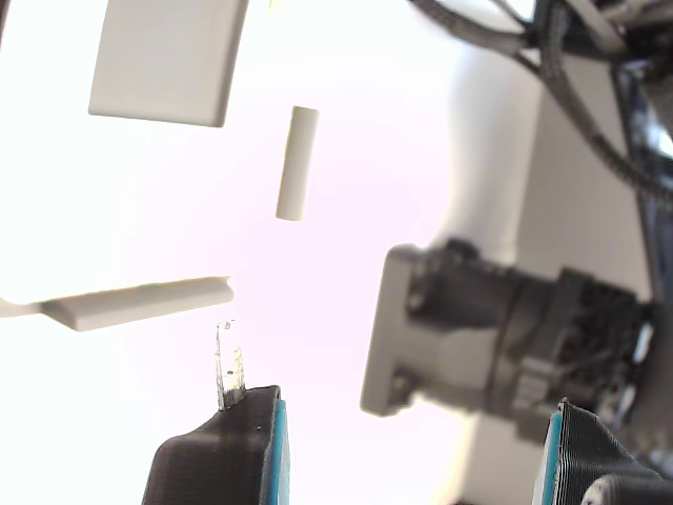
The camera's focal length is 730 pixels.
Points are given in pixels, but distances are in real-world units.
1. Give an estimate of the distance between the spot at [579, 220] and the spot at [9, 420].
~1.012 m
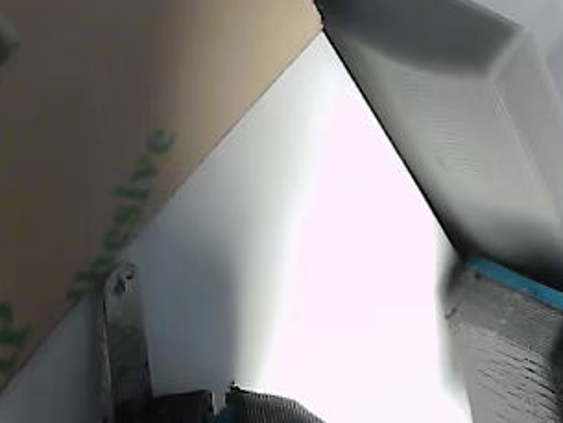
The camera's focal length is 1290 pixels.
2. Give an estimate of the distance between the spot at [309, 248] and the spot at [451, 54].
~0.029 m
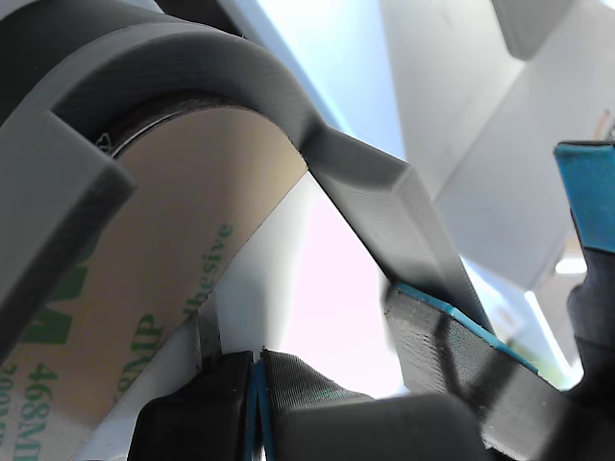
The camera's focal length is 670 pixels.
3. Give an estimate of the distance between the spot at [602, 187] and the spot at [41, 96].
~0.128 m
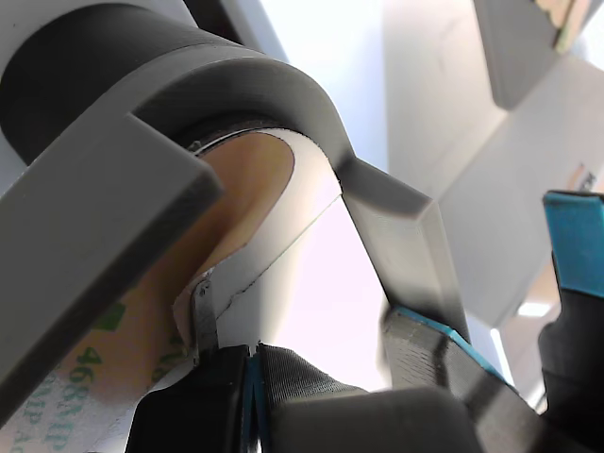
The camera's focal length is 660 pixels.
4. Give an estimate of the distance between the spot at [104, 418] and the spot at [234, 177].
~0.050 m
